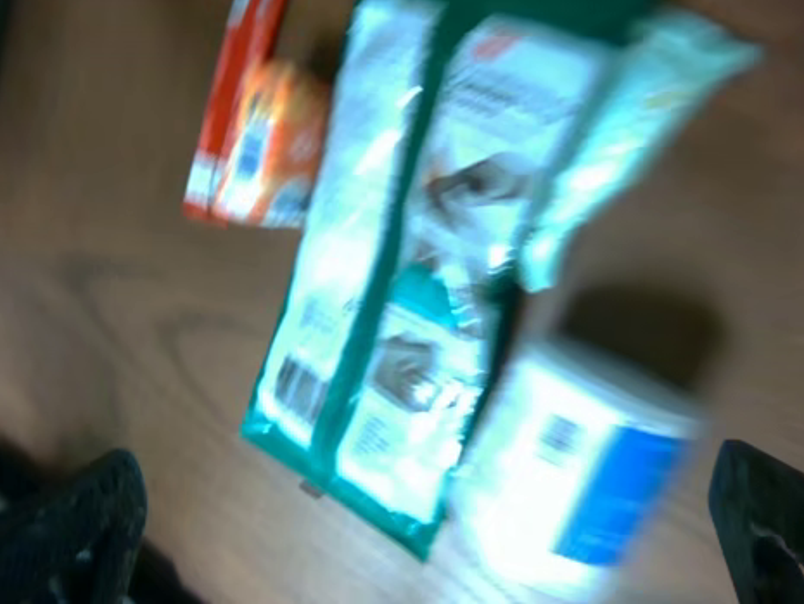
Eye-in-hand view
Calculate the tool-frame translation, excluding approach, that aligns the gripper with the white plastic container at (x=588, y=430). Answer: 6.1cm right; 5.8cm down
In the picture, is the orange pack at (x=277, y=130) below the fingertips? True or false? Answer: False
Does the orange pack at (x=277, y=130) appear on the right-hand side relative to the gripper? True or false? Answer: False
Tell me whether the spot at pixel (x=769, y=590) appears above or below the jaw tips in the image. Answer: Below
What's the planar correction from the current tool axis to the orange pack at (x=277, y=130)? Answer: 6.8cm left; 2.9cm up
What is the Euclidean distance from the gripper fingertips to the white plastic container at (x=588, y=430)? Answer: 12.4cm
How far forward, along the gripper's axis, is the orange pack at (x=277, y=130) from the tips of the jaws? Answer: 20.3cm
